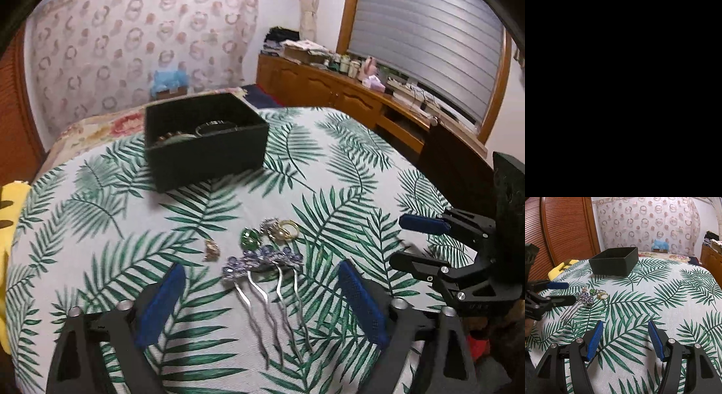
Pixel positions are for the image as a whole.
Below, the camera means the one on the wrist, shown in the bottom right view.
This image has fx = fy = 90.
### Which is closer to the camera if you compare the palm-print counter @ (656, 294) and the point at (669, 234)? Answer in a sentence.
The palm-print counter @ (656, 294) is closest.

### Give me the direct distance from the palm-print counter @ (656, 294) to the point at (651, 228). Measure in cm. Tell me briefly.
Roughly 205.6cm in a straight line.

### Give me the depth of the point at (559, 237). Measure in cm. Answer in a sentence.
It's roughly 70.6cm from the lens.

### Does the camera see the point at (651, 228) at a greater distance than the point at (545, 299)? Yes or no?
yes

